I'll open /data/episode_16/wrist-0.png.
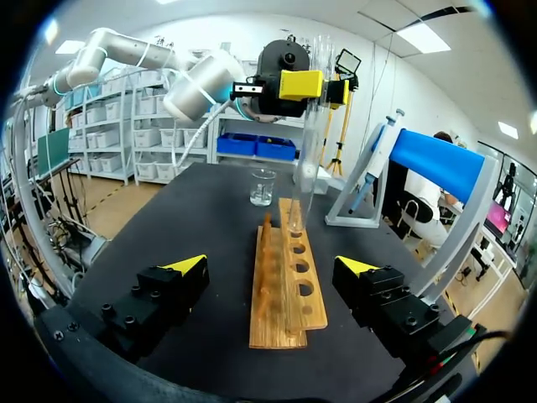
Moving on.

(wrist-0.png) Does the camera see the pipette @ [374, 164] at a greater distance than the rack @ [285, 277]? Yes.
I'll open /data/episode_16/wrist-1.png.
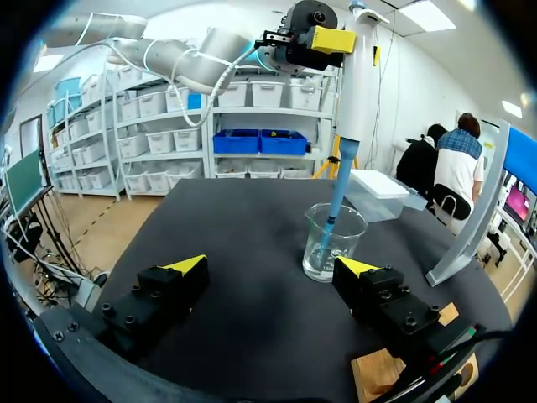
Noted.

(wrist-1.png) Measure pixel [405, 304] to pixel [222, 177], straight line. The estimated distance from pixel [222, 177] to pixel [405, 304] is 1736 mm.
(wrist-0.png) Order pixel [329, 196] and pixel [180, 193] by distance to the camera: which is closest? Depth-wise, of pixel [329, 196] and pixel [180, 193], the nearer is pixel [180, 193].
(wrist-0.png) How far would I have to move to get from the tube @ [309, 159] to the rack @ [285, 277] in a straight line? A string stretched from the tube @ [309, 159] to the rack @ [285, 277] would measure 121 mm.
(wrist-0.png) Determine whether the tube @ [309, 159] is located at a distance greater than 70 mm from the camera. Yes.
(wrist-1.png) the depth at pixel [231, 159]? From the look of it, pixel [231, 159] is 1894 mm from the camera.
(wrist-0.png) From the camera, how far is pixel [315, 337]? Pixel [315, 337] has a depth from the camera of 170 mm.
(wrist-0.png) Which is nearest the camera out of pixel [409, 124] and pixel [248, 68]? Between pixel [409, 124] and pixel [248, 68], the one closer to the camera is pixel [248, 68].
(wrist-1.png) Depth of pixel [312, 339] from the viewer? The estimated depth of pixel [312, 339] from the camera is 130 mm.
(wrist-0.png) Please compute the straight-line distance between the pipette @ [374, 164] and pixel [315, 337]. Going straight from the pipette @ [374, 164] to pixel [315, 337] covers 294 mm.
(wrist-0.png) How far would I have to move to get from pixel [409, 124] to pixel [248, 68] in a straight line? The estimated distance from pixel [248, 68] to pixel [409, 124] is 2714 mm.
